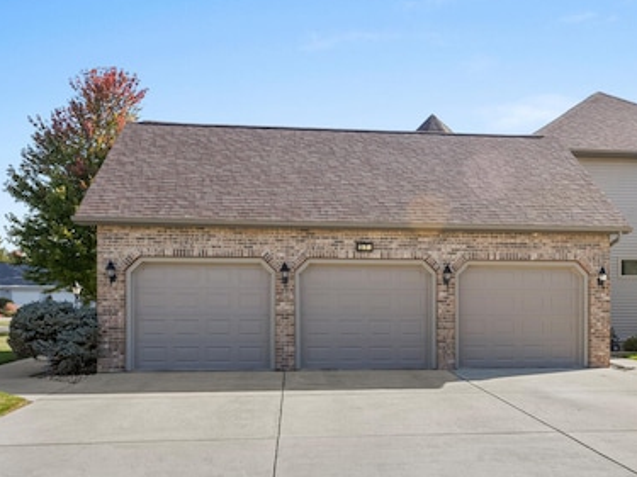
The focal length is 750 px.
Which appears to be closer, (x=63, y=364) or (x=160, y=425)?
(x=160, y=425)

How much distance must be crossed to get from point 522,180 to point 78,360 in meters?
9.82

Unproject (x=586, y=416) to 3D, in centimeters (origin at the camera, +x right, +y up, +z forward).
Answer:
(349, -233, 946)

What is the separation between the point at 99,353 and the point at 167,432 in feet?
19.7

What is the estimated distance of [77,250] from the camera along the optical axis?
2210 centimetres

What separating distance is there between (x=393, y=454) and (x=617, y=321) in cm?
1440

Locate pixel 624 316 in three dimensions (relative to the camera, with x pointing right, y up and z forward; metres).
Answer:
(8.42, -2.16, 19.90)

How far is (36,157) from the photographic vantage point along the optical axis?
2445 cm

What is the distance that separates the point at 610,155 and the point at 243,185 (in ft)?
34.8

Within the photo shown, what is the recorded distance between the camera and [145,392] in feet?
39.2

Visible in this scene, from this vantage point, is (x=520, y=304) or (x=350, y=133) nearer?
(x=520, y=304)

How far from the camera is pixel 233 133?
59.4 feet

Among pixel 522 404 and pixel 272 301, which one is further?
pixel 272 301

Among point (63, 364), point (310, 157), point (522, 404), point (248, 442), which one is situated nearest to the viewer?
point (248, 442)

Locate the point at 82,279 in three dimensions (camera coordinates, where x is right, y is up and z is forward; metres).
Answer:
(-6.83, -1.18, 22.49)

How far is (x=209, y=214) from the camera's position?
14347 millimetres

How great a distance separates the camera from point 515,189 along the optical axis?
15.9m

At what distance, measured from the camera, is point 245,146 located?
17.4m

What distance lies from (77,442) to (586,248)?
1054 cm

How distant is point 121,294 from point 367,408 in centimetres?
615

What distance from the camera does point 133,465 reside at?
7.28m

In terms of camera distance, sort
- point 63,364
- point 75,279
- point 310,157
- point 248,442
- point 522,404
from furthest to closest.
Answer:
point 75,279 > point 310,157 > point 63,364 > point 522,404 > point 248,442

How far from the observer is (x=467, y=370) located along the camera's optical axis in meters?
14.4
